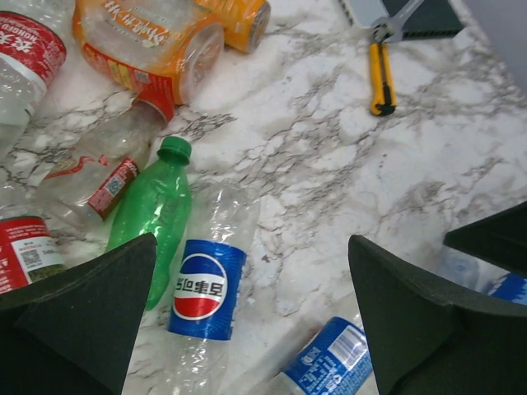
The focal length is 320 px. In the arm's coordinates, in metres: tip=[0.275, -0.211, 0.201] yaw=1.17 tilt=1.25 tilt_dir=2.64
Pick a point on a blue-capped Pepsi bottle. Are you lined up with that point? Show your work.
Blue-capped Pepsi bottle: at (226, 210)
Going straight down, the gripper lands at: (212, 278)
Error right in the picture ≈ 0.010 m
Error up in the picture ≈ 0.061 m
Picture right, in the arm's axes = (cos(yaw), sin(yaw)) = (cos(1.17), sin(1.17)) = (0.390, 0.921)
Picture up, in the arm's axes = (-sin(yaw), cos(yaw)) = (-0.921, 0.390)
Move = error right · picture right + error up · picture up = 0.010 · (0.390, 0.921) + 0.061 · (-0.921, 0.390) = (-0.052, 0.033) m
Target = tip + move = (0.275, -0.211) + (-0.052, 0.033) = (0.223, -0.178) m
Distance to move = √((-0.052)² + 0.033²) = 0.062 m
Lined up (within 0.02 m)? 0.062 ≥ 0.02, so no
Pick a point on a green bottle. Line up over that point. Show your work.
Green bottle: at (154, 206)
Going straight down, the gripper lands at: (212, 278)
Error right in the picture ≈ -0.051 m
Error up in the picture ≈ 0.057 m
Picture right, in the arm's axes = (cos(yaw), sin(yaw)) = (cos(1.17), sin(1.17)) = (0.390, 0.921)
Picture up, in the arm's axes = (-sin(yaw), cos(yaw)) = (-0.921, 0.390)
Move = error right · picture right + error up · picture up = -0.051 · (0.390, 0.921) + 0.057 · (-0.921, 0.390) = (-0.072, -0.025) m
Target = tip + move = (0.275, -0.211) + (-0.072, -0.025) = (0.203, -0.236) m
Distance to move = √((-0.072)² + (-0.025)²) = 0.076 m
Lined up before the move (within 0.02 m)? 0.076 ≥ 0.02, so no
